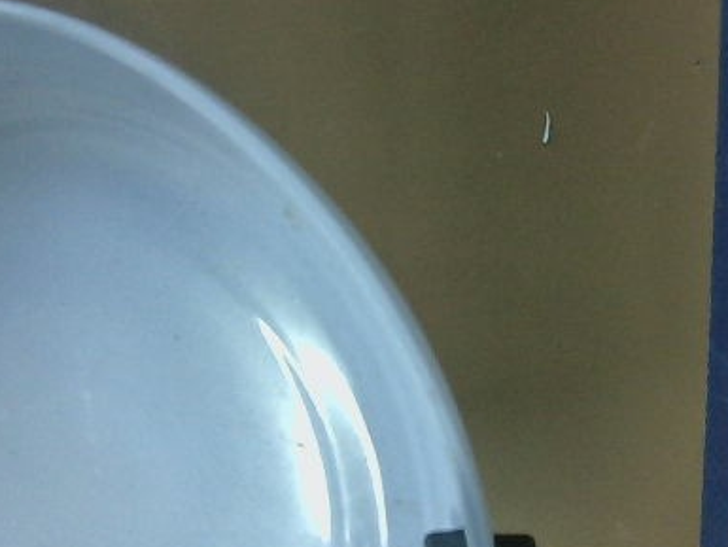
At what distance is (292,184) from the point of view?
0.492 ft

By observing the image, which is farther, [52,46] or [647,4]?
[647,4]

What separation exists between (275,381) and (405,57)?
11.8 centimetres

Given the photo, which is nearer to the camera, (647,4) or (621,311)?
(647,4)

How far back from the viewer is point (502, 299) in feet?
0.84

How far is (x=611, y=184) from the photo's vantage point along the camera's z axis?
237 millimetres

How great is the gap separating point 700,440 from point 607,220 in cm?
7.1

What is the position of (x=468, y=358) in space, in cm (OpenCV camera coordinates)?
(3.1, 2.6, 26.4)

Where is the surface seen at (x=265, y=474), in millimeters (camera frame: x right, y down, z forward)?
(-18, 37, 162)

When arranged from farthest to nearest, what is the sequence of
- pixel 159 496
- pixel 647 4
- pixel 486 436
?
pixel 486 436 → pixel 647 4 → pixel 159 496

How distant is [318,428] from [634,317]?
12.4 centimetres

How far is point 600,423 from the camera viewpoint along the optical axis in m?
0.26

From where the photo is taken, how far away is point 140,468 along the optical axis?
0.17 m

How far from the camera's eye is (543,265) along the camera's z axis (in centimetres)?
24.9

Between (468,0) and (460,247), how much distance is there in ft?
0.22

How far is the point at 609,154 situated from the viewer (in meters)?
0.23

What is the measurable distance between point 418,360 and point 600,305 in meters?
0.12

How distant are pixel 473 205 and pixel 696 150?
0.203ft

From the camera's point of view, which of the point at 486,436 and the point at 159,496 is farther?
the point at 486,436

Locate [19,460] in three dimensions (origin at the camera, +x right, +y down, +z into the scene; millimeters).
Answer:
(-69, 38, 181)

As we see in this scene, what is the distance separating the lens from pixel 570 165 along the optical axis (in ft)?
0.78

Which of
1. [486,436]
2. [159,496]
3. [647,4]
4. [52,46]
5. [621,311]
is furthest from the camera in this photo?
[486,436]

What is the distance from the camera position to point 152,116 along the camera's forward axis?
14.9 centimetres
